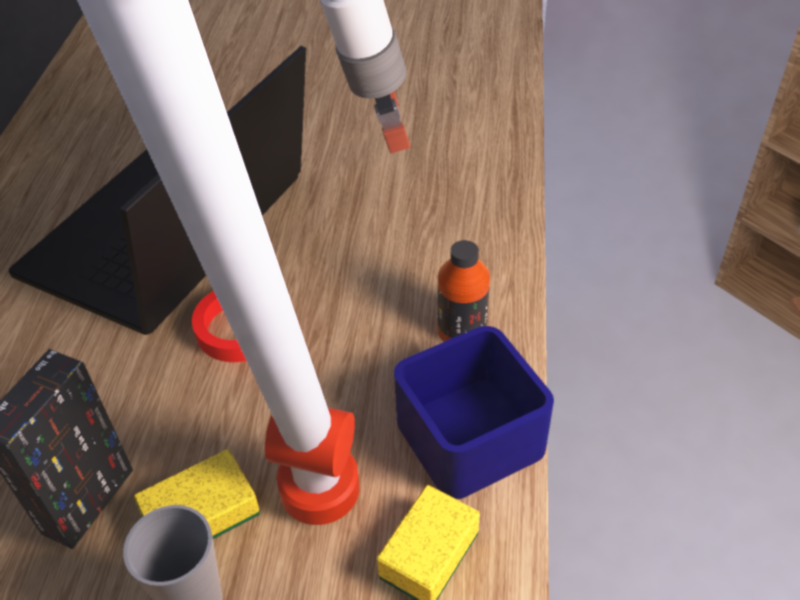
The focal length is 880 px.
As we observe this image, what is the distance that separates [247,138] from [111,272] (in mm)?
244

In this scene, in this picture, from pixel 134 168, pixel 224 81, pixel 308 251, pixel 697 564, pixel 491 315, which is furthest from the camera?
pixel 697 564

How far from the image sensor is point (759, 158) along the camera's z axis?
2.027 metres

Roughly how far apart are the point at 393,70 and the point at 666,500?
4.569 ft

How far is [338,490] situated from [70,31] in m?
1.059

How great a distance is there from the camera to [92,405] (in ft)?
2.675

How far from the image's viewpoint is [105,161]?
127.2cm

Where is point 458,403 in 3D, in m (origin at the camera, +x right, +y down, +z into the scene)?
(0.063, 0.112, 0.957)

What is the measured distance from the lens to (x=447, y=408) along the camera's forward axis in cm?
95.3

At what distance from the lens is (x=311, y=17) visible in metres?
1.532

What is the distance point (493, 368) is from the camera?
3.133 ft

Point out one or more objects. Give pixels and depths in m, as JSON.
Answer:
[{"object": "laptop", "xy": [152, 223], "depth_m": 0.929}, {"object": "box", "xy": [60, 448], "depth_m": 0.790}]

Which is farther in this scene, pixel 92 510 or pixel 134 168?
pixel 134 168

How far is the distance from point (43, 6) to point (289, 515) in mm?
996

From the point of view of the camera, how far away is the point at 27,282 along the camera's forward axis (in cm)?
109.8

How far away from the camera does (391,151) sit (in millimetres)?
880

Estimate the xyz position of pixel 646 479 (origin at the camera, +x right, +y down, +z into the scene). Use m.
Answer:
(0.542, 0.394, 1.942)

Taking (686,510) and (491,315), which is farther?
(686,510)
